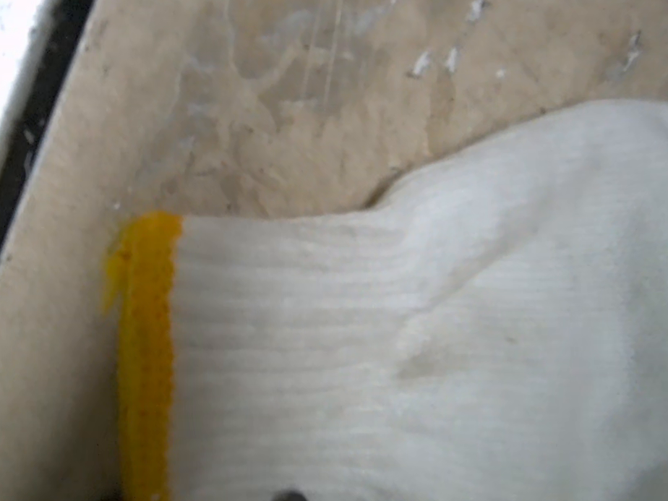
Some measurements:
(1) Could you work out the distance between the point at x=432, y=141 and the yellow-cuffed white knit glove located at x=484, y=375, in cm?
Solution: about 4.4cm
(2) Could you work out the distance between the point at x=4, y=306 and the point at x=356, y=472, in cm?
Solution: about 7.0cm
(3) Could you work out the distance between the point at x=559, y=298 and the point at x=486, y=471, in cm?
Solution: about 3.8cm
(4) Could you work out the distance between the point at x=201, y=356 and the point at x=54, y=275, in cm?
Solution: about 2.8cm
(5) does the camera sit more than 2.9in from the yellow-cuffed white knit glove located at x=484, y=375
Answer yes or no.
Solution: yes
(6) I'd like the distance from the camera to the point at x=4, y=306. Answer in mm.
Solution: about 70mm
